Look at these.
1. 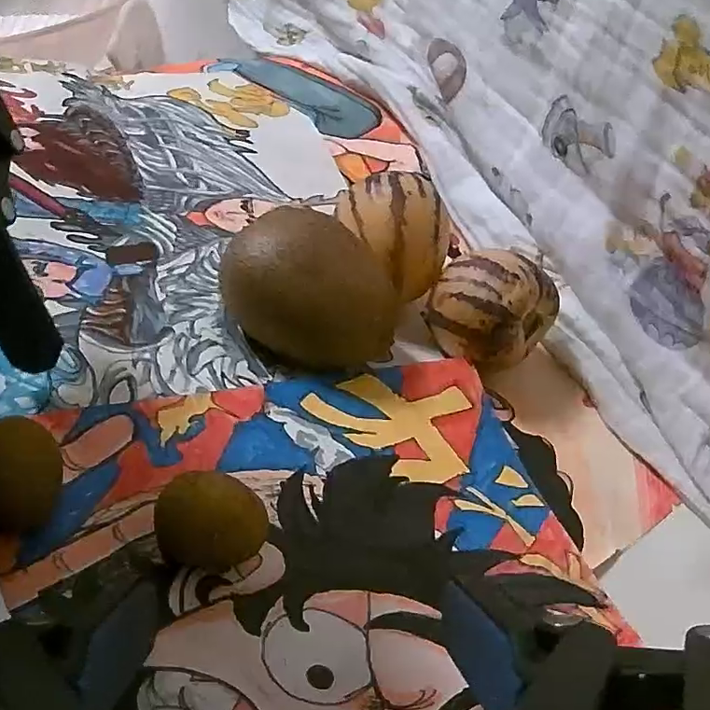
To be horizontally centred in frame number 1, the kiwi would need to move right.
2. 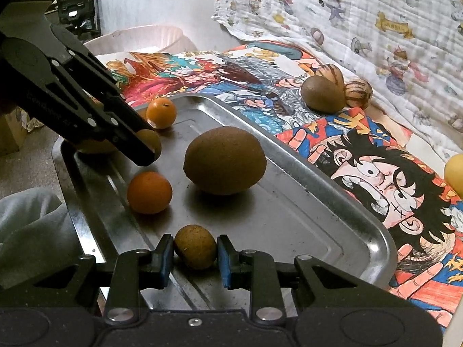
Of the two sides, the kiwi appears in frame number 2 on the right.
